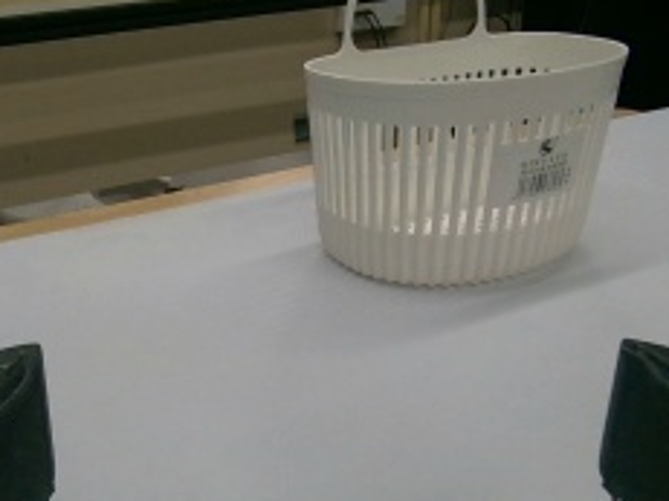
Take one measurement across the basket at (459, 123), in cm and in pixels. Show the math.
True size ≈ 14.4 cm
Edge pixels: (311, 102), (594, 175)
Size in pixels = √((594 - 311)² + (175 - 102)²) = 292 px
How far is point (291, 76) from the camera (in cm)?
149.4
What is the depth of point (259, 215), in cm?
42.7
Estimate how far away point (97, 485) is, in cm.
21.7
